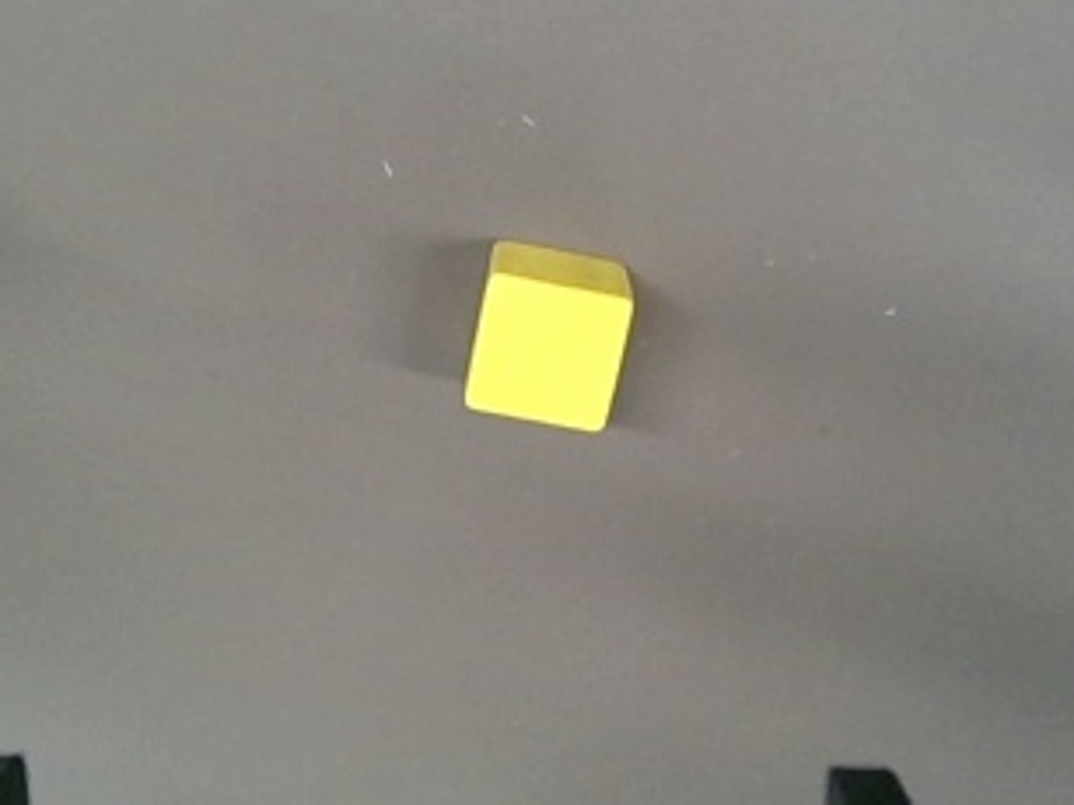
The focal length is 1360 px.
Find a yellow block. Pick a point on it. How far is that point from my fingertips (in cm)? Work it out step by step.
Where the fingertips would meet: pixel (441, 799), depth: about 16.4 cm
Yellow block: pixel (557, 309), depth: about 45.9 cm
Forward = object depth - fingertip depth = 45.9 - 16.4 = 29.5 cm
Right of the fingertips: about 2.0 cm
Down from the fingertips: about -5.9 cm
Straight-line distance = sqrt(forward^2 + right^2 + down^2) = sqrt(29.5^2 + 2.0^2 + (-5.9)^2) = 30.2 cm
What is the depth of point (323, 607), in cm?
55.1
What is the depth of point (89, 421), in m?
0.532
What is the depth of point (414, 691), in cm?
56.0
